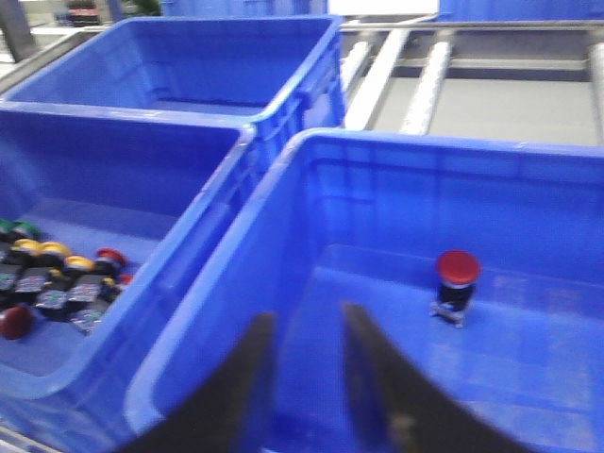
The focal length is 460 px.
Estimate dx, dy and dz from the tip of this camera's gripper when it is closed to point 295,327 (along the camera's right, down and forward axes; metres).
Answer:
(-0.006, 0.087, 0.375)

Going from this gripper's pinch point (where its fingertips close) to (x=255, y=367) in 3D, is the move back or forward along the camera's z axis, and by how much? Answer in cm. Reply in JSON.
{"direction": "back", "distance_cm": 2.7}

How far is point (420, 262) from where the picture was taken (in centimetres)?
53.3

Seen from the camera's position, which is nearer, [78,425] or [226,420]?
[226,420]

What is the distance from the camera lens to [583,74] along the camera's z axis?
937 millimetres

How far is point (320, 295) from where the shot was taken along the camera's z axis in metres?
0.52

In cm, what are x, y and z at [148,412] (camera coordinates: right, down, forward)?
(-8.7, 11.4, 27.2)

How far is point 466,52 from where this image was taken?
101.9cm

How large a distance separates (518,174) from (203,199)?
28.5 cm

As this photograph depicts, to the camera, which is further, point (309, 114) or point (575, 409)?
point (309, 114)

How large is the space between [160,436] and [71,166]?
674 mm

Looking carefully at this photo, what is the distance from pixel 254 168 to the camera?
1.659ft

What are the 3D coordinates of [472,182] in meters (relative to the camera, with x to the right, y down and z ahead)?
(0.165, -0.032, 0.446)

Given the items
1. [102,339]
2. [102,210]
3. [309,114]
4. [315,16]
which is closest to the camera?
[102,339]

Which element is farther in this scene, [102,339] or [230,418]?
[102,339]

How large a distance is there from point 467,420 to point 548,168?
400 millimetres

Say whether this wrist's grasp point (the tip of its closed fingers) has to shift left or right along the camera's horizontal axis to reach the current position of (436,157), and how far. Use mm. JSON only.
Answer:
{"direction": "right", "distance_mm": 127}

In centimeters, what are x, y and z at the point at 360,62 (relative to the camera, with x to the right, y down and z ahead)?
(12.9, -32.5, 99.0)

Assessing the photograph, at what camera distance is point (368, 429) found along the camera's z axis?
0.307 ft

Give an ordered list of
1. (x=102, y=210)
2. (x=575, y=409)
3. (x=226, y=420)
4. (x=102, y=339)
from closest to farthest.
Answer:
(x=226, y=420) < (x=102, y=339) < (x=575, y=409) < (x=102, y=210)

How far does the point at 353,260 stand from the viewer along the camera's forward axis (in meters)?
0.55

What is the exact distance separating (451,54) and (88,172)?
2.585 ft

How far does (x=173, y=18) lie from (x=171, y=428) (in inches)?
34.63

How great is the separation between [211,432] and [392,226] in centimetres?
46.7

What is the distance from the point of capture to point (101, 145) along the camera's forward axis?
23.84 inches

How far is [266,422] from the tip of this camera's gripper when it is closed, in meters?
0.02

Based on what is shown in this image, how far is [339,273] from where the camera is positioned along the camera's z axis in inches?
21.22
